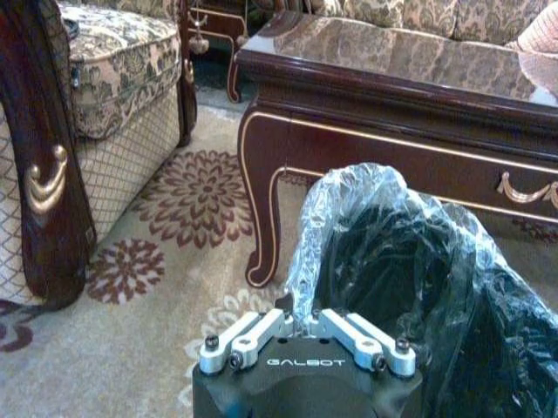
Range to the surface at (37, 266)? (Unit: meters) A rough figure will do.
approx. 0.63 m

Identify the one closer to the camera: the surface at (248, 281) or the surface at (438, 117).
the surface at (438, 117)

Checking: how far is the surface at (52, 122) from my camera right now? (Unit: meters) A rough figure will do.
approx. 0.59 m

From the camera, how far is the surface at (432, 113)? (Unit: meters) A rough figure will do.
approx. 0.60 m

